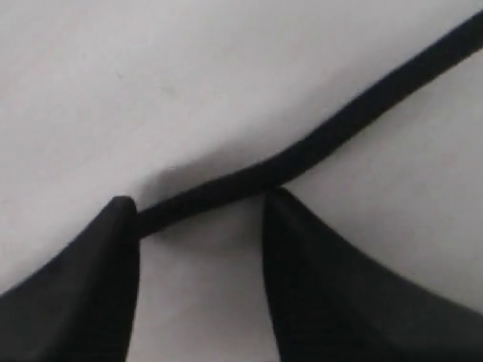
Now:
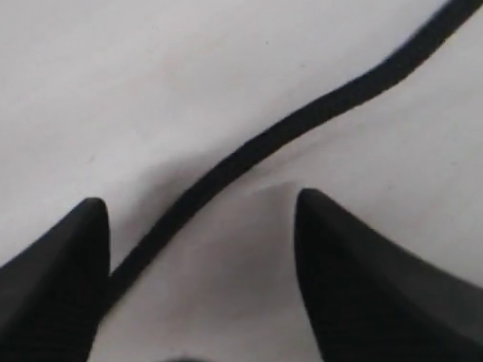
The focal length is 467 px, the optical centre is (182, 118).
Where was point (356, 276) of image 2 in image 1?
on the gripper
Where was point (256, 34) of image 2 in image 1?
[76, 28]
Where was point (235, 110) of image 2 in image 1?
[66, 112]
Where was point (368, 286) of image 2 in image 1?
on the gripper
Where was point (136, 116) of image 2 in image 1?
out of view
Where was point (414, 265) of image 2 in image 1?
on the gripper
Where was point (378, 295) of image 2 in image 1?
on the gripper
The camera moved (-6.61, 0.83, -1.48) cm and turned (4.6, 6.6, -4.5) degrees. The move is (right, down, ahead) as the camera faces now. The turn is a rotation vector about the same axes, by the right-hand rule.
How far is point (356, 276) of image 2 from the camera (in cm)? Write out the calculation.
Match in image 1: it moves with the camera, so can't triangulate
Depth ~ 8.0 cm
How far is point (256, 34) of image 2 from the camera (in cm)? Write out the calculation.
Match in image 1: (76, 28)
Lens distortion: small
Corrected for the turn = (76, 28) rotated by (-4.6, -6.6, 4.5) degrees = (26, 54)
Disparity in x = 26 - 256 = -230 px
Pixels from centre = 26 - 182 = -156 px
Depth = (focal length * move right - pixels from centre * move ahead) / disparity = (467 * (-6.61) - (-156) * (-1.48)) / (-230) = (-3086.87 - 230.88) / (-230) = -3317.75 / (-230) = 14.4 cm
